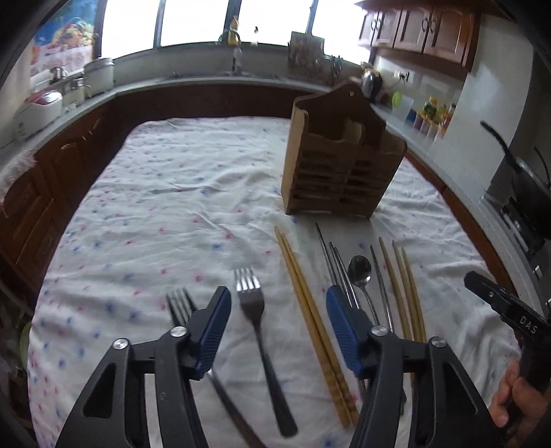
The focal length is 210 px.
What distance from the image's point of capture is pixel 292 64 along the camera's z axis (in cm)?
120.3

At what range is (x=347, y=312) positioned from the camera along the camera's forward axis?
3.52 inches

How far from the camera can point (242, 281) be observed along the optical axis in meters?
0.219

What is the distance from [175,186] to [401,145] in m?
0.346

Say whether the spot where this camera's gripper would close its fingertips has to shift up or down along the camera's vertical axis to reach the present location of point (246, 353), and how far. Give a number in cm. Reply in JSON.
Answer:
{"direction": "down", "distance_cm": 7.2}

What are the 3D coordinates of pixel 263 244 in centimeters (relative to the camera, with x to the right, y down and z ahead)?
(-1.8, 1.1, 25.8)

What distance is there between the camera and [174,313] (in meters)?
0.177

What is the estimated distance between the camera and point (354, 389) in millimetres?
154

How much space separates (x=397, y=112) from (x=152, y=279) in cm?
147.0

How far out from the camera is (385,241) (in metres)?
0.299

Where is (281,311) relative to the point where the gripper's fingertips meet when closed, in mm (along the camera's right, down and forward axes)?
(3, 41, 74)

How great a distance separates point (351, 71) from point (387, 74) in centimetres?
38.5

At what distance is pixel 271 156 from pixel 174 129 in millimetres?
287

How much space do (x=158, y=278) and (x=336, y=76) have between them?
182.9 cm

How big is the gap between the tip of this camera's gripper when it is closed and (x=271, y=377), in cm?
9.5

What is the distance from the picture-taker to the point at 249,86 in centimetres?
99.6

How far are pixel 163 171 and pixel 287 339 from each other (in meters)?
0.337

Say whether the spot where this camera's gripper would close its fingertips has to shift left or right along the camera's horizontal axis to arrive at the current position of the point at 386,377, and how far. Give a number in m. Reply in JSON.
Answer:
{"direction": "right", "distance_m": 0.034}

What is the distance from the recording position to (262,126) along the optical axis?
0.504 meters

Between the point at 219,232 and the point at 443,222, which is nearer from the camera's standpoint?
the point at 219,232

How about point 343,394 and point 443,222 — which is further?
point 443,222

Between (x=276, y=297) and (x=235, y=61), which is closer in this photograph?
(x=276, y=297)

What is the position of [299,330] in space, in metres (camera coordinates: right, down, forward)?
(0.021, 0.093, 0.193)

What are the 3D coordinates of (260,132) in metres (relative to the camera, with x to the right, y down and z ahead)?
(-0.045, -0.254, 0.484)

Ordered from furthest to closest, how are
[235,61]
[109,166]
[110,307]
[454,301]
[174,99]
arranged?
[235,61]
[174,99]
[109,166]
[454,301]
[110,307]

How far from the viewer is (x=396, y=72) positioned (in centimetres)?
120.4

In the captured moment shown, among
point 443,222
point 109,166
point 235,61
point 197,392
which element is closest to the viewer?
point 197,392
